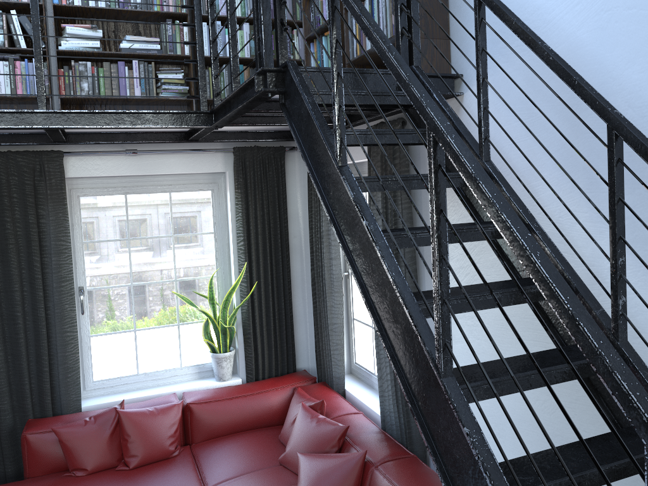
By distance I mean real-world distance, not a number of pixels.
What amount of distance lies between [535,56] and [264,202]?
99.4 inches

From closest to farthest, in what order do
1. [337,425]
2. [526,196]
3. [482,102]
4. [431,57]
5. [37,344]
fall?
1. [482,102]
2. [526,196]
3. [431,57]
4. [337,425]
5. [37,344]

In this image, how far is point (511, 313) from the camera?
2361 mm

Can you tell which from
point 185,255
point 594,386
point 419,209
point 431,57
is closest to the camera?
point 594,386

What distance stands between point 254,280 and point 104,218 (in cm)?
118

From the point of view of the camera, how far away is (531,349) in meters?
2.26

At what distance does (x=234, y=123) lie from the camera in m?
3.33

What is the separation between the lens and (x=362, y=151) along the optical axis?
11.8 ft

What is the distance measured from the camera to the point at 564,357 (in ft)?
3.17

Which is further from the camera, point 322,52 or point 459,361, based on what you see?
point 322,52

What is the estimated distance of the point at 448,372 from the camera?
4.31 ft

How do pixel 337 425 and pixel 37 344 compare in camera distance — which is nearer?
pixel 337 425

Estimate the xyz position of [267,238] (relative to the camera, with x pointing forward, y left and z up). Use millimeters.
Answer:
(4278, 427, -135)

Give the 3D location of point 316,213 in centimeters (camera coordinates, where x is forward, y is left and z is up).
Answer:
(409, 6, 5)

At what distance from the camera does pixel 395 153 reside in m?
2.98

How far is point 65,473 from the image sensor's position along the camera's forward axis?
3.43 metres

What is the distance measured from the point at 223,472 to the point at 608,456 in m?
2.59

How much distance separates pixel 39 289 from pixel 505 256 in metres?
3.08

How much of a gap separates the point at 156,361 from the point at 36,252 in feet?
3.97

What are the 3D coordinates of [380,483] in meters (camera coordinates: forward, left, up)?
(2.79, -0.28, -1.31)

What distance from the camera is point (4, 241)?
11.9 ft

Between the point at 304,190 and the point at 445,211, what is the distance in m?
3.25
